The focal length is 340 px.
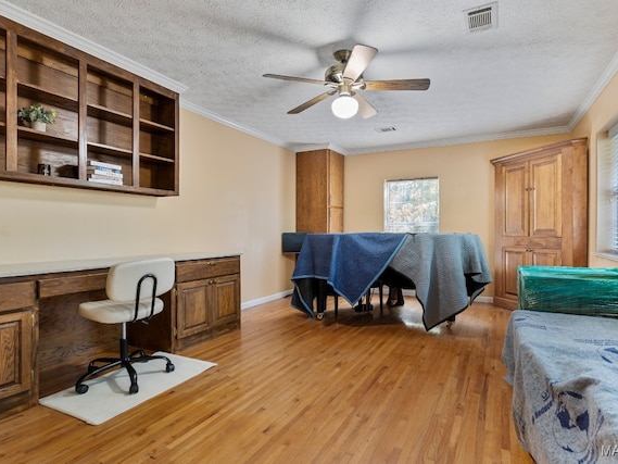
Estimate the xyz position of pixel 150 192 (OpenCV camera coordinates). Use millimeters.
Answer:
(-1471, -365, 3243)

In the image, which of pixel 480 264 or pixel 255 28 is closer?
pixel 255 28

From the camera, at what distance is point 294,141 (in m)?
5.41

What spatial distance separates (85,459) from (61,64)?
9.03 feet

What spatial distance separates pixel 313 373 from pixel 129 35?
2824 mm

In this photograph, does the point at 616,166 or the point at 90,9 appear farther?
the point at 616,166

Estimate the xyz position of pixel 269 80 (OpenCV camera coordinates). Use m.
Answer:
(-0.36, -1.42, 3.22)

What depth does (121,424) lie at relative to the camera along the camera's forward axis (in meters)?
1.90

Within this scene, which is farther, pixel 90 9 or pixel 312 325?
pixel 312 325

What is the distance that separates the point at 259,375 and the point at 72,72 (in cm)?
281

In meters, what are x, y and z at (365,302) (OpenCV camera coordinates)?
(0.78, 0.96, 4.62)

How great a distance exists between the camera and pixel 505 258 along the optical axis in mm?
4464

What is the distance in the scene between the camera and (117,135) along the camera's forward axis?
10.5 ft

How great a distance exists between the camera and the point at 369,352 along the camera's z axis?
2.92 meters

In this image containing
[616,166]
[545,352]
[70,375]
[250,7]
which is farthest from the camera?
[616,166]

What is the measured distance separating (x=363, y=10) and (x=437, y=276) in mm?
2305

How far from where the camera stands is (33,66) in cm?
259

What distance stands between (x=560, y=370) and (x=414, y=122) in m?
3.64

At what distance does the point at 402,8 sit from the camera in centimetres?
211

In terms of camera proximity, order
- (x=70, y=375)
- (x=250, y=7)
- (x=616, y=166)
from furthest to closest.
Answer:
(x=616, y=166) > (x=70, y=375) > (x=250, y=7)

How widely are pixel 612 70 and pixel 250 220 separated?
4094 millimetres

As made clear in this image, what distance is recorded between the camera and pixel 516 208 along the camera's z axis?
4.34 m

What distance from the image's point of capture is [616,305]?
2.09 m
